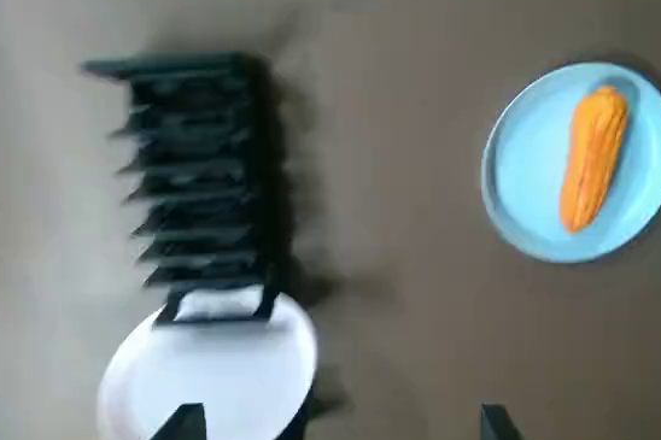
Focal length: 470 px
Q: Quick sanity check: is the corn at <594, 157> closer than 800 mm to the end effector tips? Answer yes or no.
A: Yes.
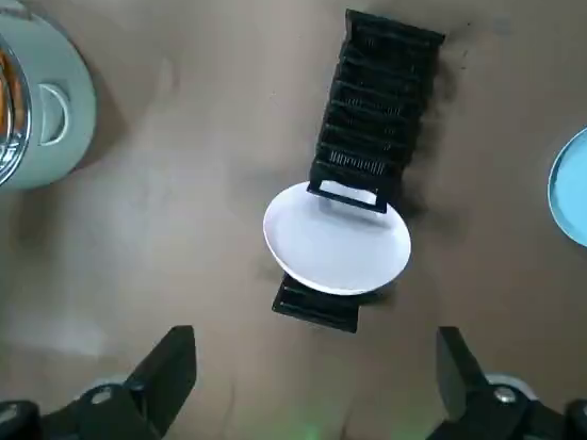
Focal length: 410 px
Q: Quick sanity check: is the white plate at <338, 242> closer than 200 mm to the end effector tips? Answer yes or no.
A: No.
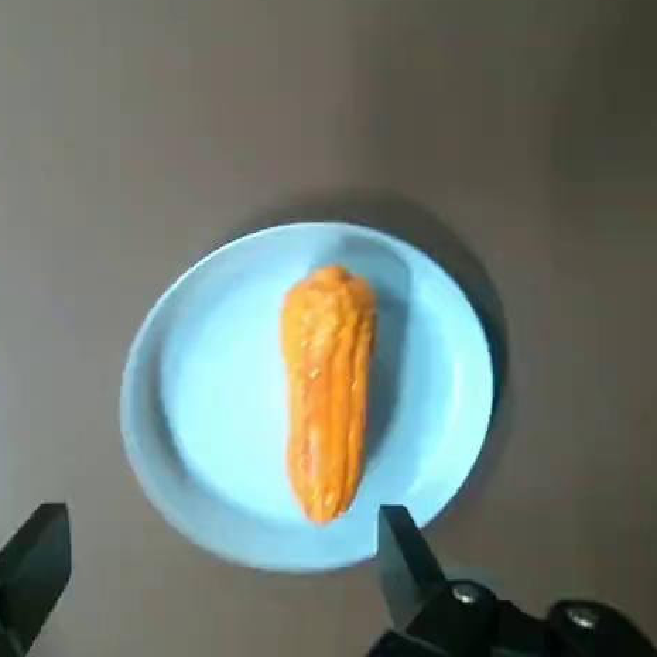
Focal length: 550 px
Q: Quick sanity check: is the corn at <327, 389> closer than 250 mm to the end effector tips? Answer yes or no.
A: Yes.
